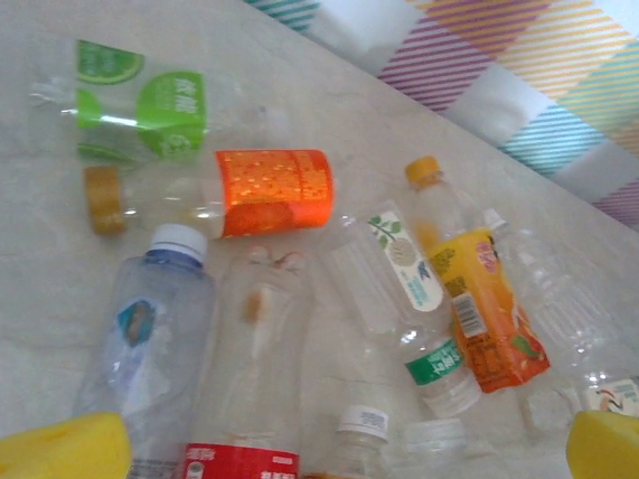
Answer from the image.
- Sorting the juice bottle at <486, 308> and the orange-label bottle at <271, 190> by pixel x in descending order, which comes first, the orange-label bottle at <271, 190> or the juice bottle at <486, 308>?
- the juice bottle
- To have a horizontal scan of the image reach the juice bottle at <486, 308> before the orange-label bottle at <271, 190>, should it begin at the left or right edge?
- right
